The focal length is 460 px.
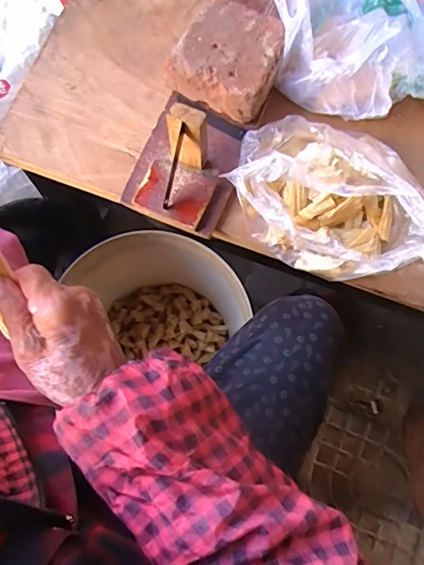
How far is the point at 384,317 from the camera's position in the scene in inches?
38.49

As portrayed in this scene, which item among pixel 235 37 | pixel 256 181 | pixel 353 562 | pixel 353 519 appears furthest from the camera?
pixel 353 519

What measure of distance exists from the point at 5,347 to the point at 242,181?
12.89 inches

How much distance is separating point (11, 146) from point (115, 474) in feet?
1.529

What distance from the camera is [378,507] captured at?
89.6 cm

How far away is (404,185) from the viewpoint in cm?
45.7

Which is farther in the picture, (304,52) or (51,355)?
(304,52)

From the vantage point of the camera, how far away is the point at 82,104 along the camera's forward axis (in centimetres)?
60.7

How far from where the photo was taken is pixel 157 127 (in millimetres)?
578

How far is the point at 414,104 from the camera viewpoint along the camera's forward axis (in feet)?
1.973

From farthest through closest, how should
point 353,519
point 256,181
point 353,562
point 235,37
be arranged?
1. point 353,519
2. point 235,37
3. point 256,181
4. point 353,562

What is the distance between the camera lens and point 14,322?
29.9 cm

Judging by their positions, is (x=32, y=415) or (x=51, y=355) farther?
(x=32, y=415)

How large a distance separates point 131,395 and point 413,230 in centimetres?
35.0

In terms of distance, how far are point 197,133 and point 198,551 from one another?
375 mm

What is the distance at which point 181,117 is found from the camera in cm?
47.4

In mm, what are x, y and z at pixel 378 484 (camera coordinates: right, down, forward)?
(329, 399, 905)

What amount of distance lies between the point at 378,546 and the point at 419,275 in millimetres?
619

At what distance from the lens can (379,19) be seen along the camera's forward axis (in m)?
0.544

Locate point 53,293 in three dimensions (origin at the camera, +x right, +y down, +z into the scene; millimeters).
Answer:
(-100, 7, 291)

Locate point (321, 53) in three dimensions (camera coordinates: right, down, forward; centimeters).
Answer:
(13.1, -27.4, 56.0)

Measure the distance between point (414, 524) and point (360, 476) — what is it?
0.427 feet
